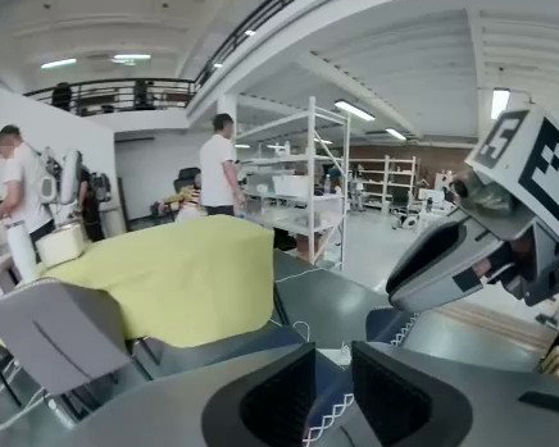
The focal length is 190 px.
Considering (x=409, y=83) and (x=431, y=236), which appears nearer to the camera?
(x=431, y=236)

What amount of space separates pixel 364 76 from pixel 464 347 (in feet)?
12.119

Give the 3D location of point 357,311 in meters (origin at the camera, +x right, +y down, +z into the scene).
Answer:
(0.543, 0.647, 1.236)

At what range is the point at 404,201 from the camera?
517.6 cm

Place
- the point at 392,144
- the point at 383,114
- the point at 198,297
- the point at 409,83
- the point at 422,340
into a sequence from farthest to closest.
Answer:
the point at 392,144, the point at 383,114, the point at 409,83, the point at 422,340, the point at 198,297

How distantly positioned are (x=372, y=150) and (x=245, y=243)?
6299 millimetres

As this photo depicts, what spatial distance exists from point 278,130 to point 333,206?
1532mm

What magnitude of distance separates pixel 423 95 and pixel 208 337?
4.452 meters

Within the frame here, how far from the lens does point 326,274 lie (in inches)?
71.27

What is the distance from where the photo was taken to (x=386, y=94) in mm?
3016

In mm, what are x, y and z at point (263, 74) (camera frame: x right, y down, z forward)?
(-314, -2020, 2417)

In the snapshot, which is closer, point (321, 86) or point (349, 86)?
point (349, 86)

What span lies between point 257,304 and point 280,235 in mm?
2034

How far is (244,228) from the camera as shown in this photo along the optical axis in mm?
932

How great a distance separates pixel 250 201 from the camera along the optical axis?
3.612 meters

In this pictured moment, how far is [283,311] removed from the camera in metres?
0.986

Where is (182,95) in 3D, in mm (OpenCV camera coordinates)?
(-2783, -3484, 4915)

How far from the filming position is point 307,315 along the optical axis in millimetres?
1288

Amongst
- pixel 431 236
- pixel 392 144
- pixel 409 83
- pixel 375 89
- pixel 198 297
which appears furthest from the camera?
pixel 392 144

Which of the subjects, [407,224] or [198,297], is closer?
[198,297]

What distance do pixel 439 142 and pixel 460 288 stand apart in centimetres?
669.8

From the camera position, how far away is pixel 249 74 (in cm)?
242.4

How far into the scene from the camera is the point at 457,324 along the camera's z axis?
88.2 centimetres
